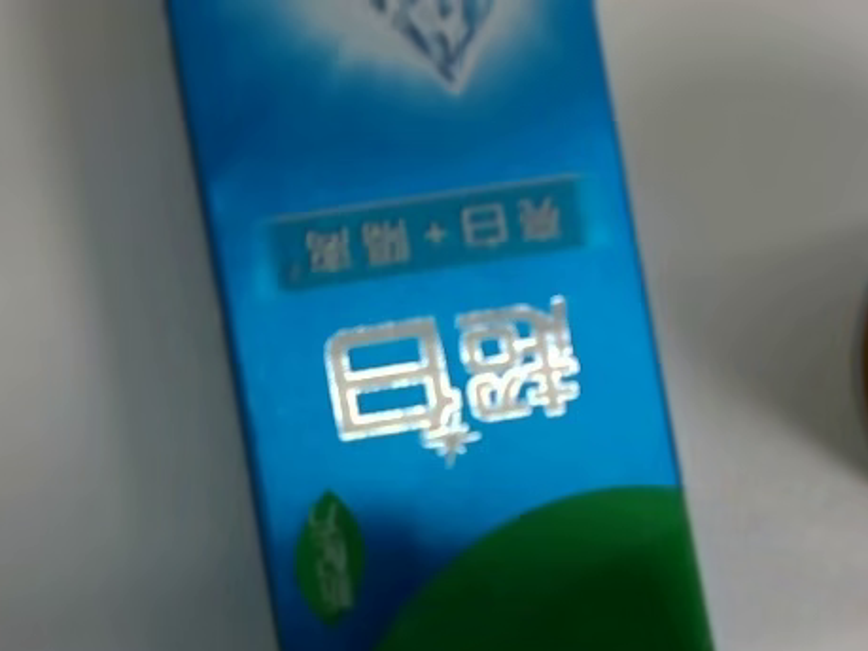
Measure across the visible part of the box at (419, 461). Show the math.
Real size: about 5.3 cm
Opposite edges: (254, 491), (667, 417)
Size in the image = sqrt((667 - 254)^2 + (491 - 417)^2) = 420 px
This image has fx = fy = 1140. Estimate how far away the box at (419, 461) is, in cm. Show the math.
Depth = focal length * real size / size in the image = 1140 * 5.3 / 420 = 14.4 cm
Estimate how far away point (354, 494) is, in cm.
14.3
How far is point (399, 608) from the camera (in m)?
0.14
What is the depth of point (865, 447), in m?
0.19
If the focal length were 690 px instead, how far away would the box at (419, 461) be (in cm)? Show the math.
Depth = focal length * real size / size in the image = 690 * 5.3 / 420 = 8.7 cm
